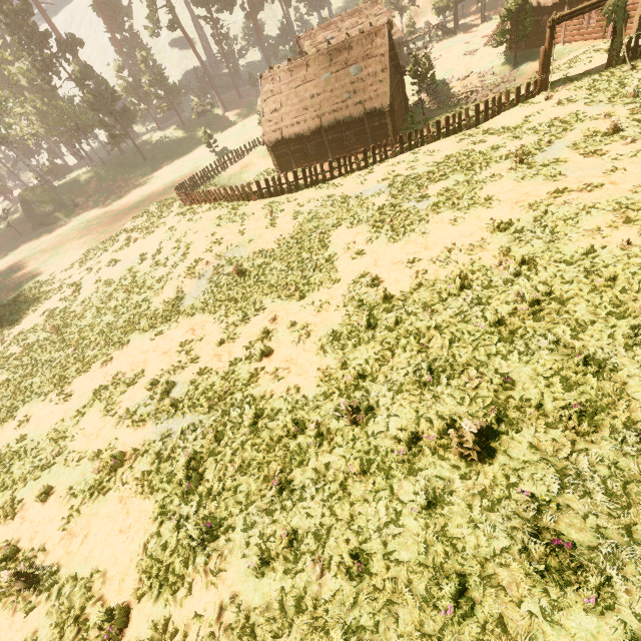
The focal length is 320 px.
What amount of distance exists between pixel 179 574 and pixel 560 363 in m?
8.88

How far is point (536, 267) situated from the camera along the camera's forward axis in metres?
9.45

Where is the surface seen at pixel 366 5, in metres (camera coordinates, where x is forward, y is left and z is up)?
(41.91, -5.96, 41.19)

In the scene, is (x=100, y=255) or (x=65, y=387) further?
(x=100, y=255)

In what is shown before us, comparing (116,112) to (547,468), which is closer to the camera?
(547,468)

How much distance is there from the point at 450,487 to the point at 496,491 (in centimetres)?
75

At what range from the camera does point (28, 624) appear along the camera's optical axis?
724 cm

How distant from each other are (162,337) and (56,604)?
10.1 metres

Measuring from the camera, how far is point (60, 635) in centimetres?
672

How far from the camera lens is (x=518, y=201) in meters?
12.6

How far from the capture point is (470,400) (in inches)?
273

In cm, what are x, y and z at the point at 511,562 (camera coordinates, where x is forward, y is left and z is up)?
(445, -265, -336)

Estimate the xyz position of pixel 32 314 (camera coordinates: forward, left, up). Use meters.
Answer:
(24.36, 21.89, 0.42)

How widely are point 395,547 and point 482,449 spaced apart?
232cm

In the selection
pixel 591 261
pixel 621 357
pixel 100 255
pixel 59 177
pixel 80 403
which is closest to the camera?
pixel 621 357

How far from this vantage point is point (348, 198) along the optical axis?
62.2ft

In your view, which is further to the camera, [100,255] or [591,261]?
[100,255]

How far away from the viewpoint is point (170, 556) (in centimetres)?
695

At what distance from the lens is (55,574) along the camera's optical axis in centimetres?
788

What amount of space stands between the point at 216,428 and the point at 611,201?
46.9 feet

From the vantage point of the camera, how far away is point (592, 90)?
1794cm

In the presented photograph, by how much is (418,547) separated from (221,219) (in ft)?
67.8

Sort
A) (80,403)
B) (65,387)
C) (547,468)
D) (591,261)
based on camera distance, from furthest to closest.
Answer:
(65,387)
(80,403)
(591,261)
(547,468)
